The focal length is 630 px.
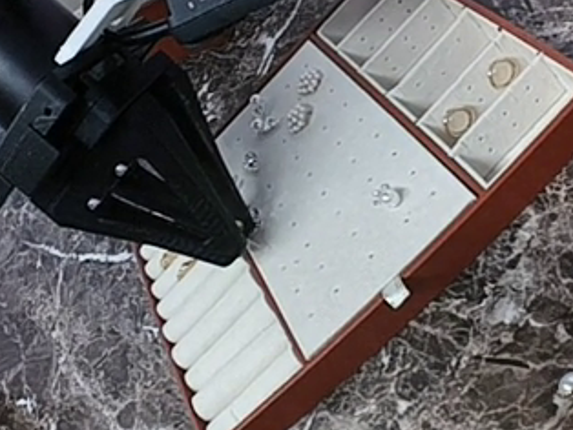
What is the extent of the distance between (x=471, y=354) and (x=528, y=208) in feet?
0.192

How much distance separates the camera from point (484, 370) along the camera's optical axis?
0.690 ft

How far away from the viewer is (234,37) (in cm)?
41.4

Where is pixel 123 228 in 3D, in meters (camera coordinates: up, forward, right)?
(-0.006, 0.252, -0.067)

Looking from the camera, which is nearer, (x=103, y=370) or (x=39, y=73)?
(x=39, y=73)

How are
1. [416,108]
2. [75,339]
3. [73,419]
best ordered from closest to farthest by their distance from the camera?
[416,108], [73,419], [75,339]

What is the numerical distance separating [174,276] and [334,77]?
0.126 metres

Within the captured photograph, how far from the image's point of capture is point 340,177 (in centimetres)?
26.3

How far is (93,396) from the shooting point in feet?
1.154

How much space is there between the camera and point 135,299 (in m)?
0.362

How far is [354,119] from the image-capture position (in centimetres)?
27.1

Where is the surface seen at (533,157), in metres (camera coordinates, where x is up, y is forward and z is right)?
(0.019, 0.209, 0.088)

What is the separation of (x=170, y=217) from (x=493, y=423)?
0.152 metres

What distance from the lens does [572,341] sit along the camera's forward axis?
0.635 ft

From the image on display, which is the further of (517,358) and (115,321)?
(115,321)

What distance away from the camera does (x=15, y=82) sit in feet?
0.733

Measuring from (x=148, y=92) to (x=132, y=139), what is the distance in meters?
0.027

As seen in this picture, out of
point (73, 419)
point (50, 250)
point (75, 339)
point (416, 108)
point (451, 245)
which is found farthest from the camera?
point (50, 250)

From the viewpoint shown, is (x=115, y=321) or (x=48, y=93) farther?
(x=115, y=321)

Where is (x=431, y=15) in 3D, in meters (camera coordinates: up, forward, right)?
(0.091, 0.270, 0.067)

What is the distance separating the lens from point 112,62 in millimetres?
230

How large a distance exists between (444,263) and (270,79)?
0.493ft

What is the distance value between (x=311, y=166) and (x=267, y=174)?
0.027 m
